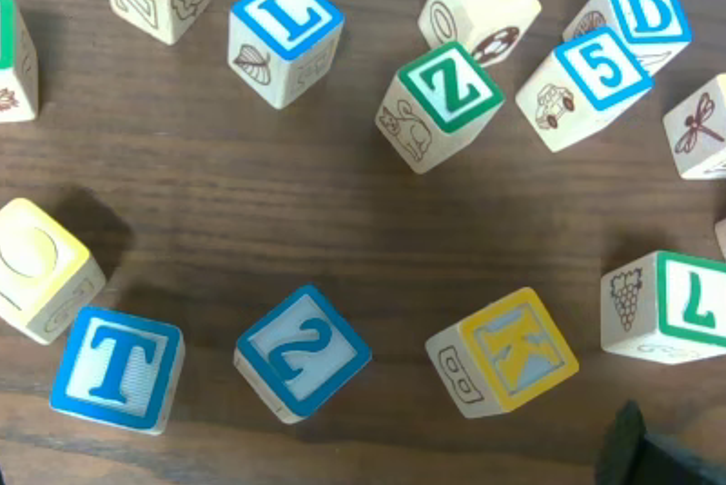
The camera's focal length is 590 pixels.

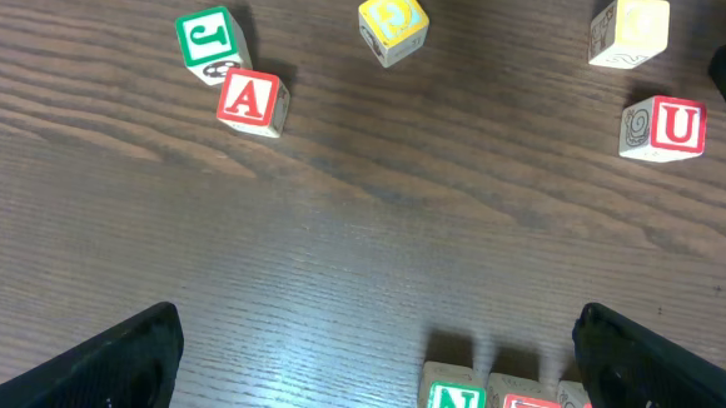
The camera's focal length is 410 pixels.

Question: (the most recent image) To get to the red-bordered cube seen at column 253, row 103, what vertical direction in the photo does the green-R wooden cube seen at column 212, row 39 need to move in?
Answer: down

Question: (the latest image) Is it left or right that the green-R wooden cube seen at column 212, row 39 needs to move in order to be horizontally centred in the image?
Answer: right

